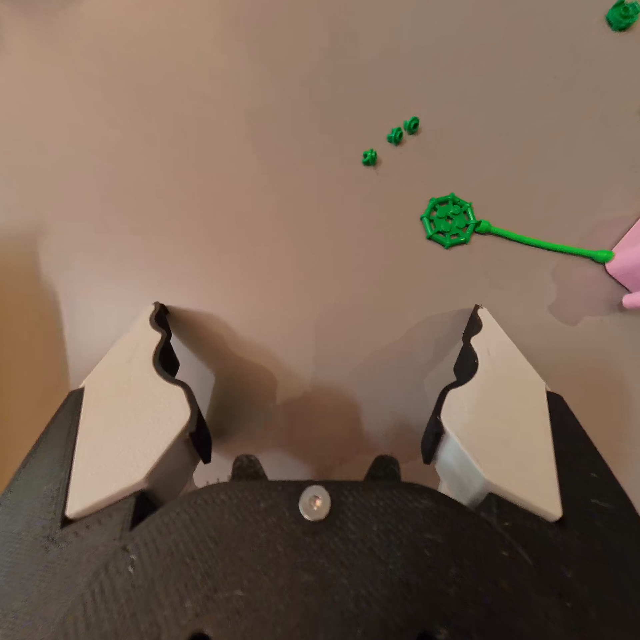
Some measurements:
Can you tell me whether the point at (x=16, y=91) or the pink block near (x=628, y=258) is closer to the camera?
I'd say the pink block near (x=628, y=258).

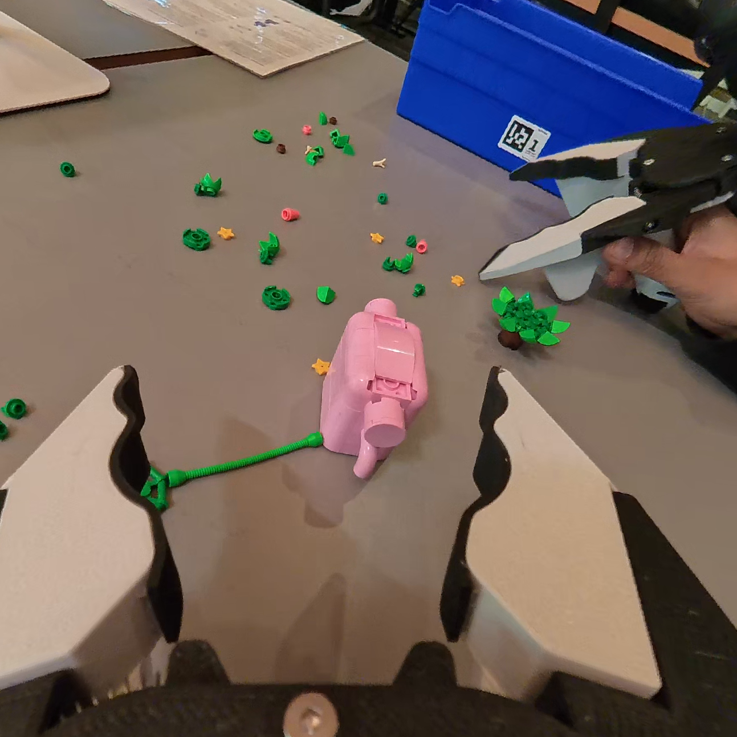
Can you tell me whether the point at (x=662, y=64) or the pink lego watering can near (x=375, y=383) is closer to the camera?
I'd say the pink lego watering can near (x=375, y=383).

